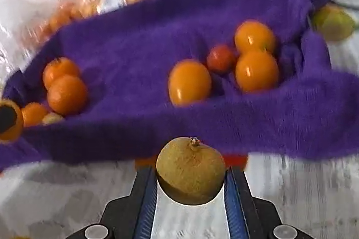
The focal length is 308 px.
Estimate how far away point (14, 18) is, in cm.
45.2
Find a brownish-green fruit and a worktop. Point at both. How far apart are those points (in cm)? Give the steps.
Brownish-green fruit: pixel (191, 170), depth ≈ 11.1 cm
Worktop: pixel (358, 206), depth ≈ 13.6 cm
Difference in the image plane ≈ 9.3 cm
Depth difference = 13.6 - 11.1 = 2.5 cm
Straight-line distance = √(difference in the image plane² + depth difference²) = √(9.3² + 2.5²) = 9.6 cm
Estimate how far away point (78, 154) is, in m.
0.233
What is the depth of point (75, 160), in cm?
23.8
